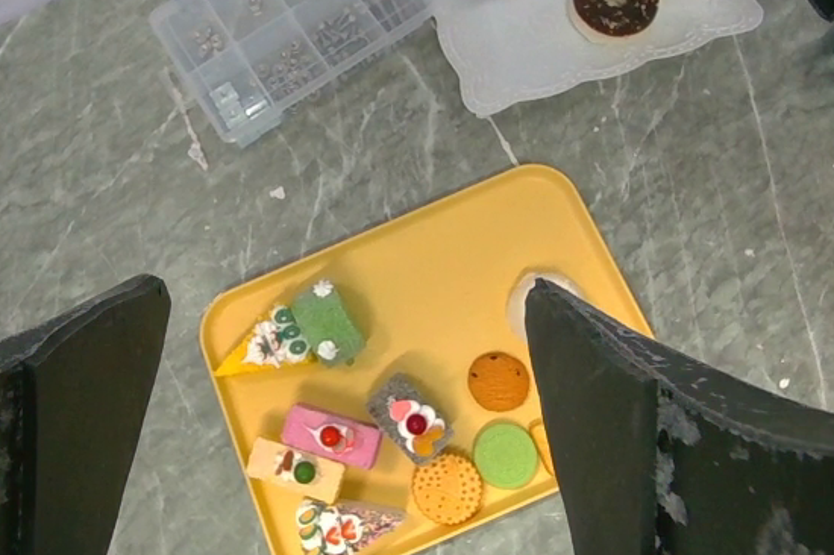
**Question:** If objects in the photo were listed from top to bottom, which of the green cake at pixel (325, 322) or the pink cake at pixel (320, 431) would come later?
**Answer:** the pink cake

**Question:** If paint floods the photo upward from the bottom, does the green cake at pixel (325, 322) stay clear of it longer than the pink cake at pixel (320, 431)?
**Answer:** yes

